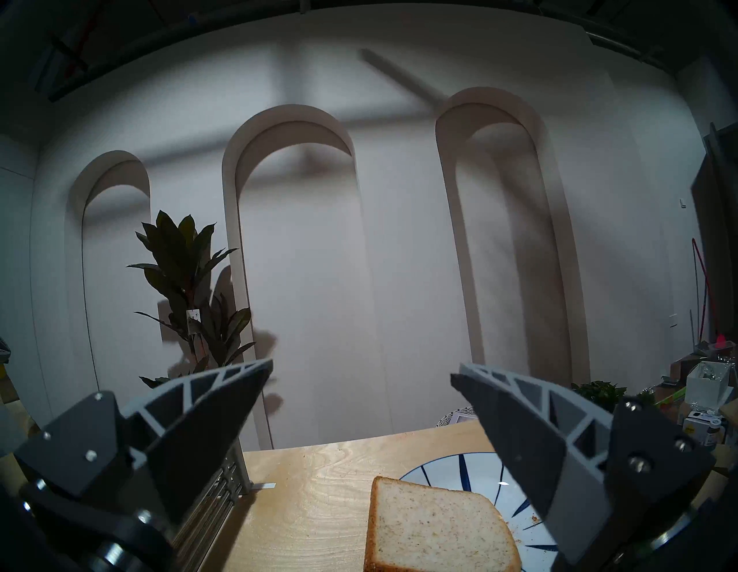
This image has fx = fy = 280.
Input: Can you tell how far the striped plate at column 471, row 476 is from the camera, in meters? Round it.
Output: 0.3
Input: Tell me the distance from the viewpoint to pixel column 226, row 137. (in meters) Round it.
Output: 1.6
Input: Does pixel column 231, row 274 fall at a range of less than 3 m from the camera?
Output: yes
Input: For this image, determine the depth of pixel column 593, row 141. (in meters) Round it.
Output: 1.6
Input: how far away is pixel column 319, row 130 from the camera in this shot
(in meters) Round it.
Output: 1.8
Input: Is the gap between the camera and pixel column 343, row 75 smaller than 0.8 m?
Output: no
Input: From the camera, how far is pixel column 623, row 218, in meters? Round it.
Output: 1.6
Input: How far are the striped plate at column 471, row 476 and pixel column 593, row 141 from each other, in meters? Round it.
Output: 2.3
